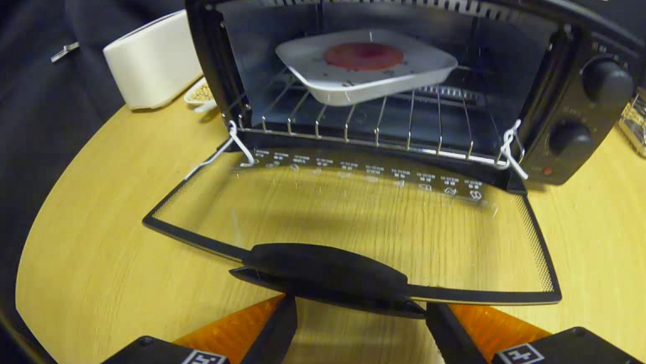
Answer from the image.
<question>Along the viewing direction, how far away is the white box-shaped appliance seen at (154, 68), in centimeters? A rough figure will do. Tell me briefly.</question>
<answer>From the lens, the white box-shaped appliance seen at (154, 68) is about 32 cm away.</answer>
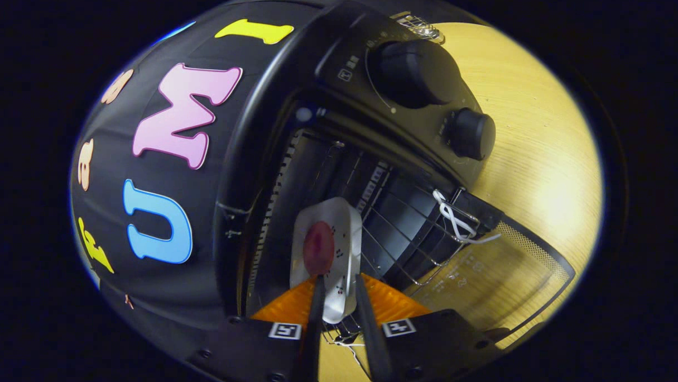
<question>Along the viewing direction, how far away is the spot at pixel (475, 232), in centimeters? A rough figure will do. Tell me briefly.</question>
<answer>From the lens, the spot at pixel (475, 232) is about 10 cm away.</answer>
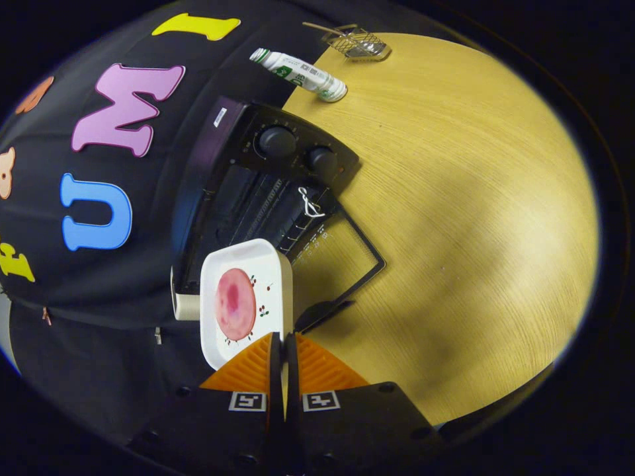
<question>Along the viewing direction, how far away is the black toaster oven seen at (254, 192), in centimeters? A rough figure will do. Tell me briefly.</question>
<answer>From the lens, the black toaster oven seen at (254, 192) is about 38 cm away.</answer>
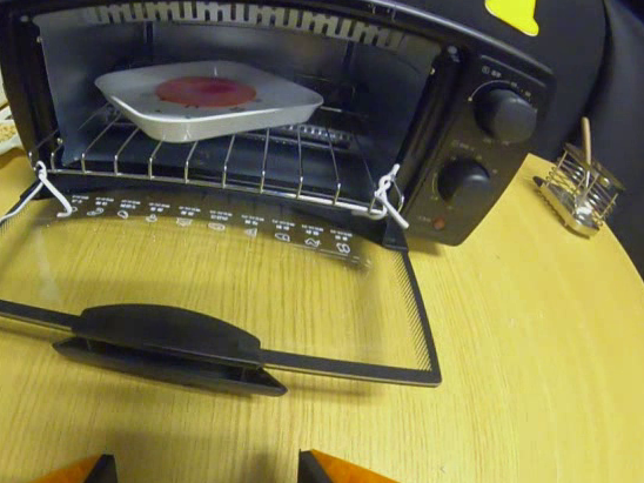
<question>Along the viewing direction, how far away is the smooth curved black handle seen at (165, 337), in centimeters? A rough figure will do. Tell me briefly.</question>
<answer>From the lens, the smooth curved black handle seen at (165, 337) is about 14 cm away.</answer>
